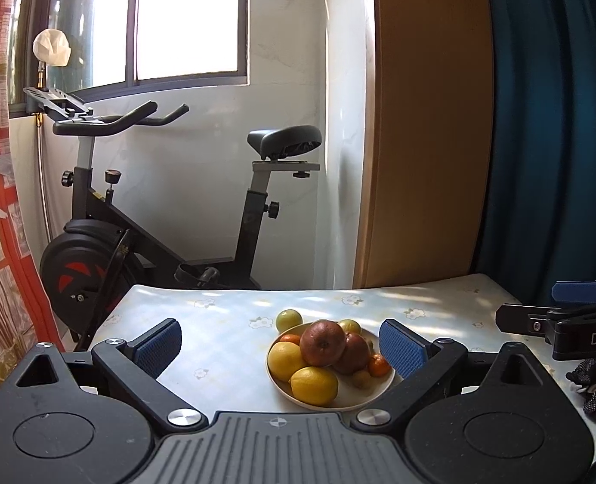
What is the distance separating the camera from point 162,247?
0.970m

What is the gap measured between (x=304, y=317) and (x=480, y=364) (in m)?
0.530

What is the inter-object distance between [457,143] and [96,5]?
1537 millimetres

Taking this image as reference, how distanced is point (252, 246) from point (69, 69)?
1.196m

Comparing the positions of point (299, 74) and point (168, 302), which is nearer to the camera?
point (168, 302)

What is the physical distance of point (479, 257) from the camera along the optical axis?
0.762 metres

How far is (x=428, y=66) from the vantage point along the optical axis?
22.09 inches

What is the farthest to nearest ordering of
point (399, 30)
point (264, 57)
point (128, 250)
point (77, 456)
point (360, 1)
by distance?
point (264, 57) → point (128, 250) → point (360, 1) → point (399, 30) → point (77, 456)

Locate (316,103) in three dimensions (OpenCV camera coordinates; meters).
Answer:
(0.076, -0.521, 1.130)

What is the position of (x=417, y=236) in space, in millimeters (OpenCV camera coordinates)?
(277, -12, 710)

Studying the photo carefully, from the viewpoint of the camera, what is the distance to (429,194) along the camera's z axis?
2.207 feet

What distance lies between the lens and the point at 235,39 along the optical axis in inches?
44.21

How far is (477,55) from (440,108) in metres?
0.180

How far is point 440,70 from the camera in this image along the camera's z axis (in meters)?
0.568

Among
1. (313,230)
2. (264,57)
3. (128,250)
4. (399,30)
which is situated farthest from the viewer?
(313,230)

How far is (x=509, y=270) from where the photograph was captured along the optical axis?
0.711 m

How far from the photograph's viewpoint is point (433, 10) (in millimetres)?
512

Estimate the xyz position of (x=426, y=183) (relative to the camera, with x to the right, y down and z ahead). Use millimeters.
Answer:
(283, -128, 662)

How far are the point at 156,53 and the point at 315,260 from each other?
3.690ft

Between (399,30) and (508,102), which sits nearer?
(399,30)

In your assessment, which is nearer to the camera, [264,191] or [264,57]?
[264,191]

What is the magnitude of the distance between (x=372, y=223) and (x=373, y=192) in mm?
69

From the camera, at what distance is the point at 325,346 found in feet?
1.293
